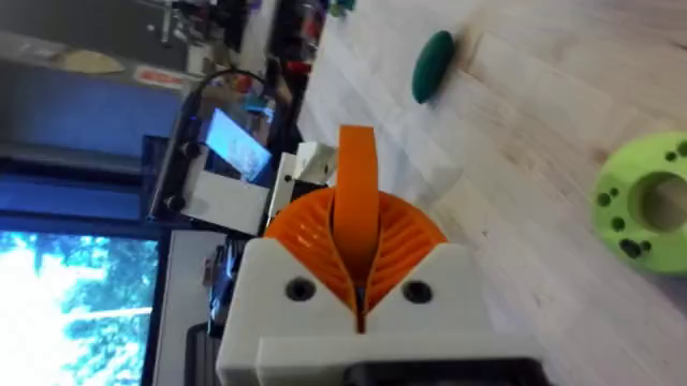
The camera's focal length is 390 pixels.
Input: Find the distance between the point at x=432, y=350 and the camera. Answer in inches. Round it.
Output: approx. 3 inches
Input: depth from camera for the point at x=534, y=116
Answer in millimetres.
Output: approx. 367 millimetres
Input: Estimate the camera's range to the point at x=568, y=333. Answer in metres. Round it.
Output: approx. 0.31 metres
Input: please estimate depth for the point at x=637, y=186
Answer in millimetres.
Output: approx. 262 millimetres
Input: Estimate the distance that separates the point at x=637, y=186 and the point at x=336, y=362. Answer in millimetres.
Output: approx. 267 millimetres
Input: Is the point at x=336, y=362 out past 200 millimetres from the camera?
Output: nope
